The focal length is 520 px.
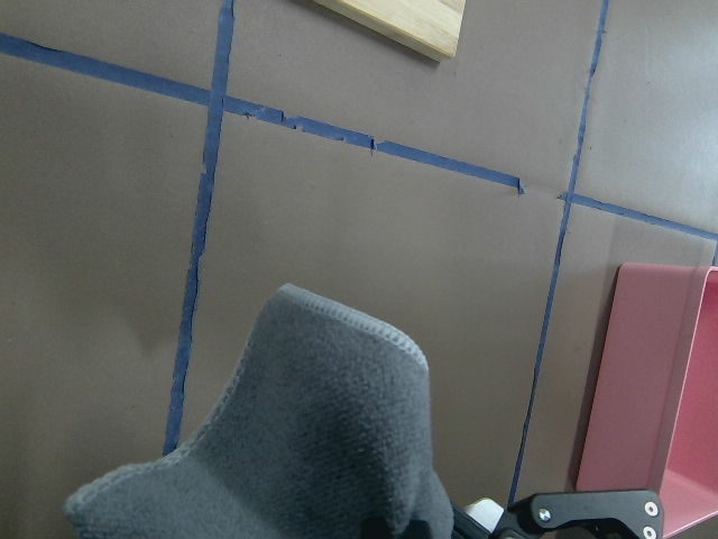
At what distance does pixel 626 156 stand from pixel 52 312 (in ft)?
1.979

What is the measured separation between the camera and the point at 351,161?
0.400 m

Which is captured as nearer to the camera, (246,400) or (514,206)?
(246,400)

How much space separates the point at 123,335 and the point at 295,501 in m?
0.204

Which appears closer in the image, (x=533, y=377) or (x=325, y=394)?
(x=325, y=394)

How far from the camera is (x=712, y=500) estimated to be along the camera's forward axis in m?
0.711

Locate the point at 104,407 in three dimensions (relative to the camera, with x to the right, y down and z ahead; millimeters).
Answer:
(-159, 84, 326)

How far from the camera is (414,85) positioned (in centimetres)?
42.2

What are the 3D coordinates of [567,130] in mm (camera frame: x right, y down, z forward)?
(216, -147, 542)

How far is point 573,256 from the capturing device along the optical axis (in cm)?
58.4

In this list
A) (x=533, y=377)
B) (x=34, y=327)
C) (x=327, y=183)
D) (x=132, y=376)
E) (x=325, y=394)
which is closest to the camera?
(x=325, y=394)

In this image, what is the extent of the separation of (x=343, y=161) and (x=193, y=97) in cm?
11.8

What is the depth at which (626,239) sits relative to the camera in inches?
25.23

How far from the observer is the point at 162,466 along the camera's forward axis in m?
0.183

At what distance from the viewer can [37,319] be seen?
298mm

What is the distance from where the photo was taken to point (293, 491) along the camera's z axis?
0.169 m

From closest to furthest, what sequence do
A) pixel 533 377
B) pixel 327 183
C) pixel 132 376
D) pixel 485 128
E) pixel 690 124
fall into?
pixel 132 376 → pixel 327 183 → pixel 485 128 → pixel 533 377 → pixel 690 124

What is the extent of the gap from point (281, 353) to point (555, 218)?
451 mm

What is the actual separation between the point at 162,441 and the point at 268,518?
0.209m

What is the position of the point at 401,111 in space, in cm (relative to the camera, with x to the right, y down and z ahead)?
(3.3, -12.9, 41.9)

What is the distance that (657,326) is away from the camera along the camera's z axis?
59.2 cm

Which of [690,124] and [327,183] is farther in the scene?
[690,124]

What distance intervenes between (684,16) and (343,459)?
2.391ft
